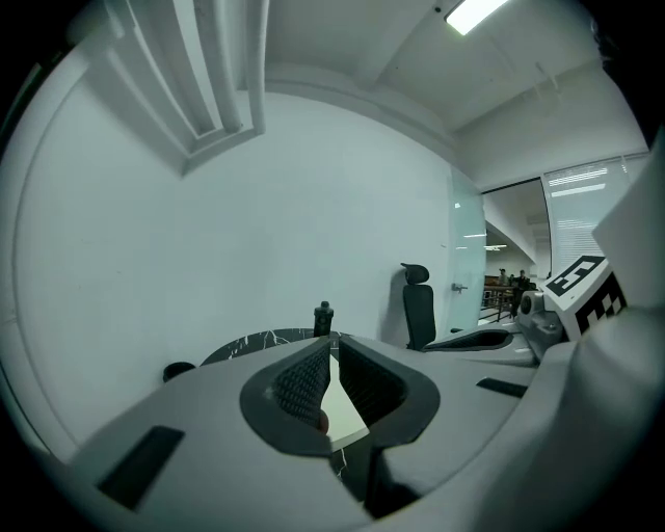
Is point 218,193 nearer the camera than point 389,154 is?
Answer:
yes
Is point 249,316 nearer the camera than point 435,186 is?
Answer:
yes
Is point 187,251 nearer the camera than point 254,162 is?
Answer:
yes
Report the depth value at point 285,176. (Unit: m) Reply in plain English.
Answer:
1.062 meters or so.
